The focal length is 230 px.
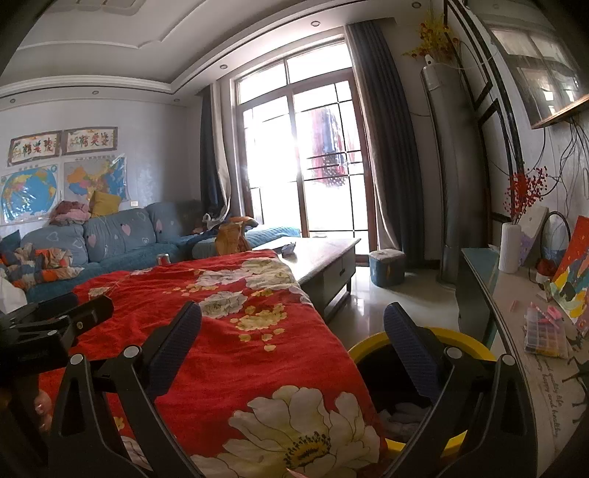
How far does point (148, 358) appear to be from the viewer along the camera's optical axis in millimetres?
63

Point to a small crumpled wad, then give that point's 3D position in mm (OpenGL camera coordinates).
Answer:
(289, 249), at (-21, -45, -1405)

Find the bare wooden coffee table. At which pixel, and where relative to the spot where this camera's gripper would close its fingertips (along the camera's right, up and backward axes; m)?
(324, 254), offset (0.189, -0.036, -1.220)

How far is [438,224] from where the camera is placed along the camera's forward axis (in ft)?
5.623

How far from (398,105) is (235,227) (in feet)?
5.697

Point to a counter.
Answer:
[515,313]

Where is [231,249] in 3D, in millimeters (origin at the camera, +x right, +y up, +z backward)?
(-327, -36, -1172)

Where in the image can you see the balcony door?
(324, 154)

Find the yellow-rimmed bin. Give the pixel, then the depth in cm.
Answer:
(381, 371), 34.7 cm

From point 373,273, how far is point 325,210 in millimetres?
1034

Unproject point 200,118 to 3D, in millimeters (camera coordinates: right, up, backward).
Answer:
(-1466, 1957, -2982)

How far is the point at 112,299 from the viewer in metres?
0.464

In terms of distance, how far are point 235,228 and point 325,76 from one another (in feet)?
7.126

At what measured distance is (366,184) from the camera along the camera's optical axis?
219.6 centimetres

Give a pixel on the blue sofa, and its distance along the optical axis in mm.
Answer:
(122,239), 2081 mm

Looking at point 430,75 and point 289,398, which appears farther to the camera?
point 430,75

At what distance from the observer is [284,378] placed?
21.7 centimetres

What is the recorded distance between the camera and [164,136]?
2845 mm

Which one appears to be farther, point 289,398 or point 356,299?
point 356,299

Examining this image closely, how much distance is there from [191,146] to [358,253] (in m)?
3.013

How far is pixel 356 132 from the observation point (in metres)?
2.147

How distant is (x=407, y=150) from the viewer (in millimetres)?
1659

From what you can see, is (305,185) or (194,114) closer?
(305,185)
